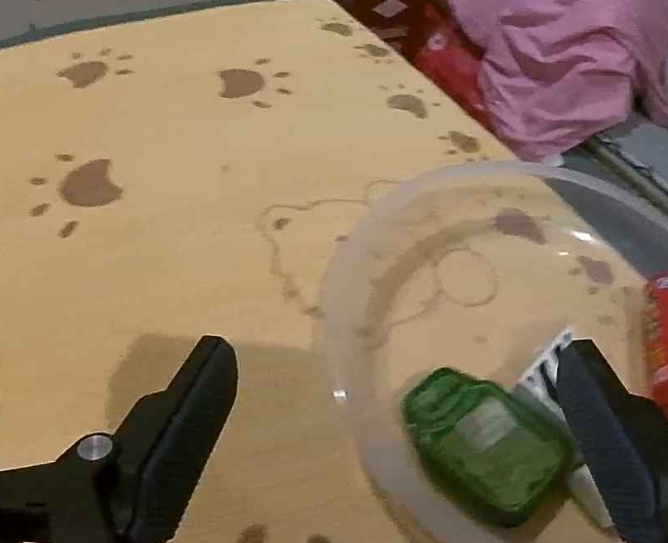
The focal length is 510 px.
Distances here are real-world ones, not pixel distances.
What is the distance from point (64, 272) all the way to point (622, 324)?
0.288 m

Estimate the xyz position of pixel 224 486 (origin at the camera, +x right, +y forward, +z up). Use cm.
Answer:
(-4.2, 17.8, -8.1)

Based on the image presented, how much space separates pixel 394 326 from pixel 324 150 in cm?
13.3

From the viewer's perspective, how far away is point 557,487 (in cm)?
18.2

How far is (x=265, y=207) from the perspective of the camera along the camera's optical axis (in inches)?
10.79

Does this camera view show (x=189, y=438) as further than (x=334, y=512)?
No

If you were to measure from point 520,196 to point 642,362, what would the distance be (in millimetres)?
121

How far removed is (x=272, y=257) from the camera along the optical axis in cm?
25.3

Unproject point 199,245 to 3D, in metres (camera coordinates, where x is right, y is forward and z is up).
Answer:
(-0.068, 0.252, 0.012)

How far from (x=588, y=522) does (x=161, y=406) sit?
175 millimetres

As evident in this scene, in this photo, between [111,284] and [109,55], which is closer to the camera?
[111,284]

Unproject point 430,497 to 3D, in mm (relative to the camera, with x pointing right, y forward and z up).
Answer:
(29, 151, -73)

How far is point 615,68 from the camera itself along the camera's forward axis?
0.925 metres

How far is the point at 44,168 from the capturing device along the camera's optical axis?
0.273m

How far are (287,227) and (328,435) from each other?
11.5 cm

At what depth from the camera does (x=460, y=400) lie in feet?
0.611

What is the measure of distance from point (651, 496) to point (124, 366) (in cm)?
19.6

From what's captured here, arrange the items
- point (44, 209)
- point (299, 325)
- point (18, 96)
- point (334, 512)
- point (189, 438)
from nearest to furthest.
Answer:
point (189, 438), point (334, 512), point (299, 325), point (44, 209), point (18, 96)

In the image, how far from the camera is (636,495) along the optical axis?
0.227 ft

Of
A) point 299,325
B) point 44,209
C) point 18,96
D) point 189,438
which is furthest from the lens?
point 18,96

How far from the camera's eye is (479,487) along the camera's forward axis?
0.164m

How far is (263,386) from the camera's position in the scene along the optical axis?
0.207 meters
